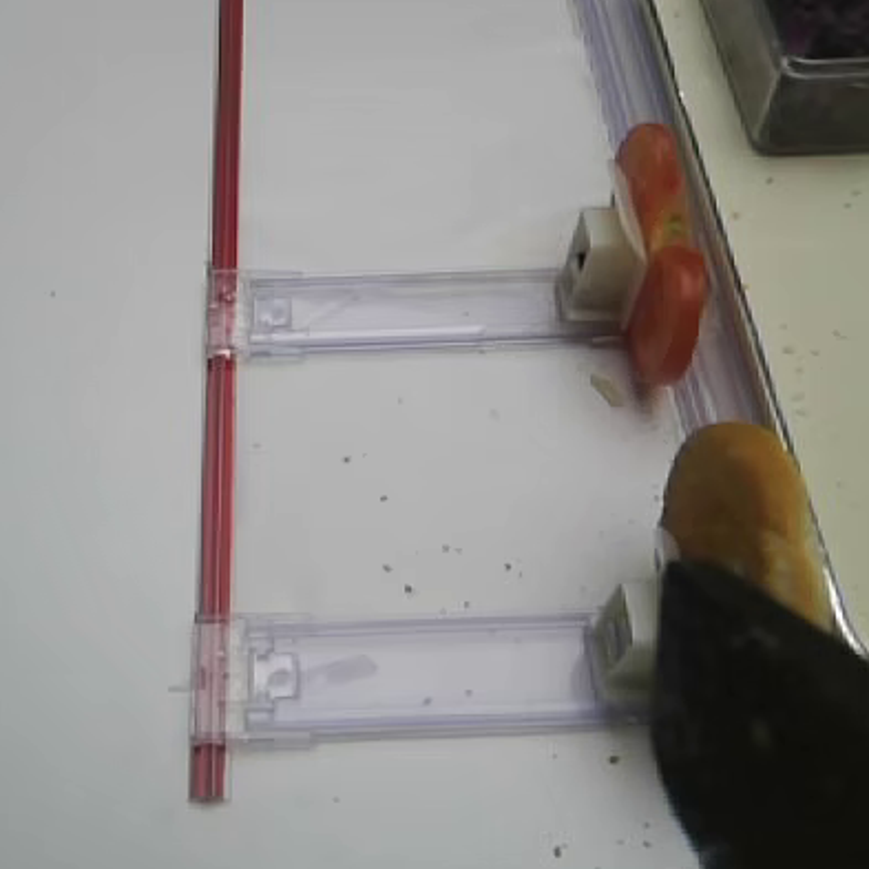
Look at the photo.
The tomato slice seen at (660, 332) is positioned to the gripper's right.
From where the picture was taken, the tomato slice seen at (660, 332) is about fourteen inches away.
